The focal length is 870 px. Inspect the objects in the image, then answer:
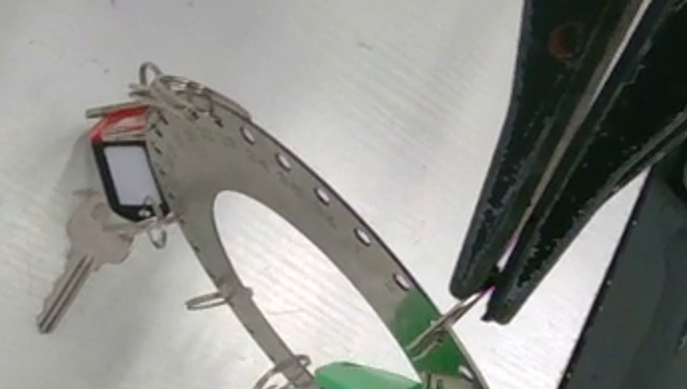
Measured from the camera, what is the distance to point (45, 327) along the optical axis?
0.319 m

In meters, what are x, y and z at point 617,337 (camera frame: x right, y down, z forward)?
(0.143, 0.074, 0.438)

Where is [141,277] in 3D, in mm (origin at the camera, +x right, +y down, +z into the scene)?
(-75, 32, 336)

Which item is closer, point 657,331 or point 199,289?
point 199,289

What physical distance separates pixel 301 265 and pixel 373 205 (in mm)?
42

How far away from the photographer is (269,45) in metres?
0.364

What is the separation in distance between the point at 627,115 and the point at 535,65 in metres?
0.015

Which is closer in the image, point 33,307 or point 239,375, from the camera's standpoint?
point 33,307

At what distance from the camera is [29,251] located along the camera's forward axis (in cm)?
32.0

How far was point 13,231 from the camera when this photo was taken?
0.318 metres

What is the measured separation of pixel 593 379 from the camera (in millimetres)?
429

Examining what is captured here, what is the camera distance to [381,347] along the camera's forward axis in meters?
0.375

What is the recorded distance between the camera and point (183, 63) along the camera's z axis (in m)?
0.348

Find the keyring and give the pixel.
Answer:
(263, 205)

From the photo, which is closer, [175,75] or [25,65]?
[25,65]

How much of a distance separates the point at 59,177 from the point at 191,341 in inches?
3.04

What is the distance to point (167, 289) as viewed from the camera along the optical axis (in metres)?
0.340

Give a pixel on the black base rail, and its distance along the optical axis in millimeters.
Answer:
[653,327], 449 millimeters

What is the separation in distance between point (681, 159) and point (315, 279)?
22.1 cm
